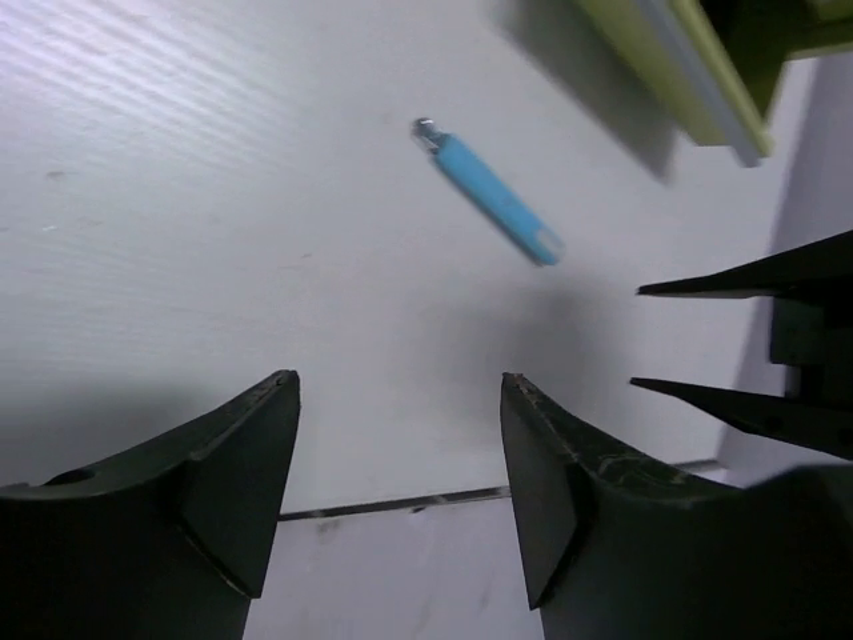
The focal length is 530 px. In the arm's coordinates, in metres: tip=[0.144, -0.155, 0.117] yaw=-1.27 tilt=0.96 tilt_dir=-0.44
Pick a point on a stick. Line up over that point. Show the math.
Stick: at (487, 207)
Going straight down, the gripper lands at: (235, 323)
Error right in the picture ≈ 0.156 m
Error up in the picture ≈ 0.048 m
Picture right, in the arm's axes = (cos(yaw), sin(yaw)) = (cos(-1.27), sin(-1.27)) = (0.296, -0.955)
Picture up, in the arm's axes = (-sin(yaw), cos(yaw)) = (0.955, 0.296)
Move = error right × picture right + error up × picture up = 0.156 × (0.296, -0.955) + 0.048 × (0.955, 0.296) = (0.092, -0.135) m
Goal = tip + move = (0.144, -0.155) + (0.092, -0.135) = (0.236, -0.290) m
Distance to move = √(0.092² + (-0.135)²) = 0.163 m
Lined up before moving (within 0.02 m)? 0.163 ≥ 0.02, so no
